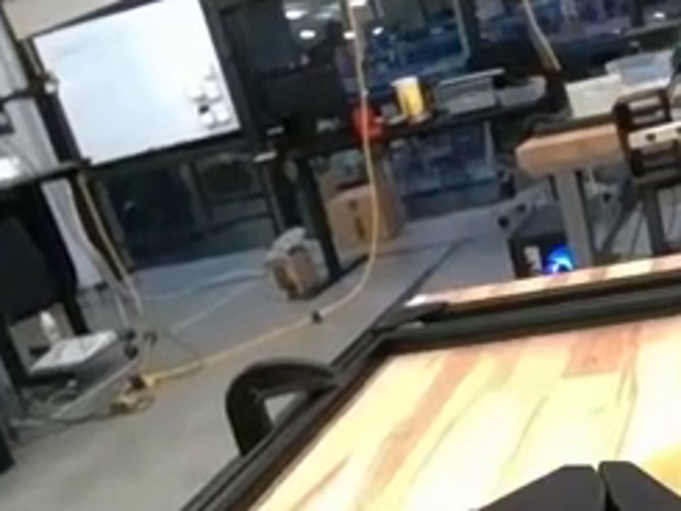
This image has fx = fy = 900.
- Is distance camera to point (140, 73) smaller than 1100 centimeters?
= yep
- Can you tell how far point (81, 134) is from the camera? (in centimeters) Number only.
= 526.4
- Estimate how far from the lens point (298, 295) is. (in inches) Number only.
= 197.1
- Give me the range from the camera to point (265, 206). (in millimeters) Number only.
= 5615
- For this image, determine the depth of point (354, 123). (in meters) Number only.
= 4.860
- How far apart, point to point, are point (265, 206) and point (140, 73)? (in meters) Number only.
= 1.031
